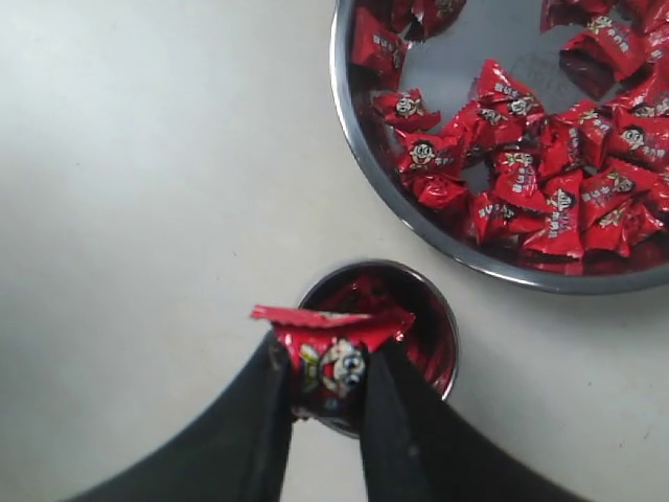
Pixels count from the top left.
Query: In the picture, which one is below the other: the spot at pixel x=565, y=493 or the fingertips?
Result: the spot at pixel x=565, y=493
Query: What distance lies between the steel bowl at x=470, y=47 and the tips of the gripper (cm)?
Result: 23.3
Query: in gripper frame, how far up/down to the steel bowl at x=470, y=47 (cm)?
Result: 6.6 up
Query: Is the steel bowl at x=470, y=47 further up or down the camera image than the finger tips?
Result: up
